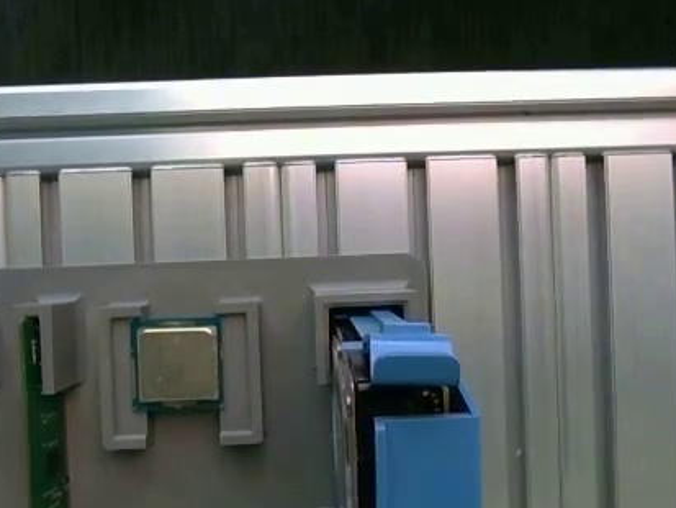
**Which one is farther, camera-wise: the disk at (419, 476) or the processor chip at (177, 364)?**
The processor chip.

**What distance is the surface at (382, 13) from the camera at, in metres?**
1.075 metres.

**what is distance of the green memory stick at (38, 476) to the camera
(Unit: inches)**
9.7 inches.

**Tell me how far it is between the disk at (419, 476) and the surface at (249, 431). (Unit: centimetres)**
15.1 centimetres.

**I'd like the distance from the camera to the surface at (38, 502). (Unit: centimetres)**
24.6 centimetres.

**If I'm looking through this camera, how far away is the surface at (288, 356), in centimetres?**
27.0 centimetres.

